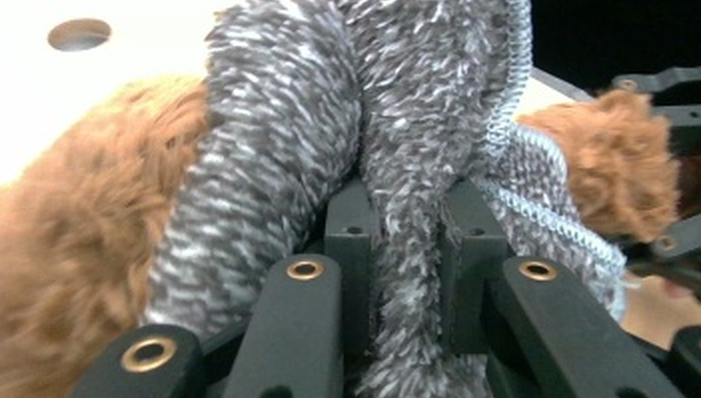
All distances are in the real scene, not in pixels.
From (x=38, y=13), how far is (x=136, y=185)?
1.184 feet

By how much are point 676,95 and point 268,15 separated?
16.9 centimetres

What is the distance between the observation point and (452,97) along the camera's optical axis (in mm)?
97

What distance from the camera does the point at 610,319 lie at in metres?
0.062

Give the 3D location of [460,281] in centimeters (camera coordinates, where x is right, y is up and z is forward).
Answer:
(2.1, -1.6, 8.3)

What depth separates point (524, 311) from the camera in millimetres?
65

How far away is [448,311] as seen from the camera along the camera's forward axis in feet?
0.282

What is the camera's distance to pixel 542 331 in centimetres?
6.0

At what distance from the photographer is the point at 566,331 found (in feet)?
0.196

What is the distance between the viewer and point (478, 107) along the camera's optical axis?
10.2 centimetres

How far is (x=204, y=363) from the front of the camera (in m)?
0.065

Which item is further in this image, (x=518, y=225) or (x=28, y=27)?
(x=28, y=27)

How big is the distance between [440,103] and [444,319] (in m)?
0.047

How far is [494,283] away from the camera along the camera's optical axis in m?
0.080

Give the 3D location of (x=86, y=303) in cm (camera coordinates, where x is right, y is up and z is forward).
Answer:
(-5.4, -2.1, 9.0)

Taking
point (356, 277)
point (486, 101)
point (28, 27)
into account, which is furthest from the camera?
point (28, 27)

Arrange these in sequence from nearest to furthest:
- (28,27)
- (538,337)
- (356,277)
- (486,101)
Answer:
(538,337)
(356,277)
(486,101)
(28,27)

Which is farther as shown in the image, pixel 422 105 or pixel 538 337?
pixel 422 105

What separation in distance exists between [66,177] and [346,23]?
2.71 inches

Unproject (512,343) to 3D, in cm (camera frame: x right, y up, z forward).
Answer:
(2.8, -2.5, 7.3)

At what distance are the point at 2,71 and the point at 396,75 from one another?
336 mm

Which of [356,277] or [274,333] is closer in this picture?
[274,333]
